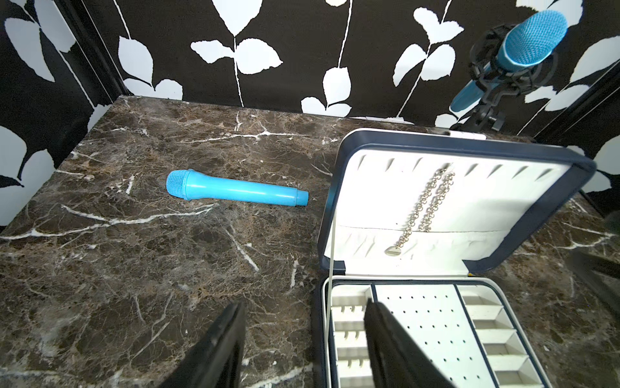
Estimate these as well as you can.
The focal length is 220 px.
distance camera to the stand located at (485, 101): 29 cm
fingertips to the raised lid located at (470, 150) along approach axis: 12 cm
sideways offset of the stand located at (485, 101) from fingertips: Right by 24 cm
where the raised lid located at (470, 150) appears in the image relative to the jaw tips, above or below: Above
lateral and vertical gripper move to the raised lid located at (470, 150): Right by 14 cm, then up by 3 cm
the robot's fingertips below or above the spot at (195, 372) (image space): Above
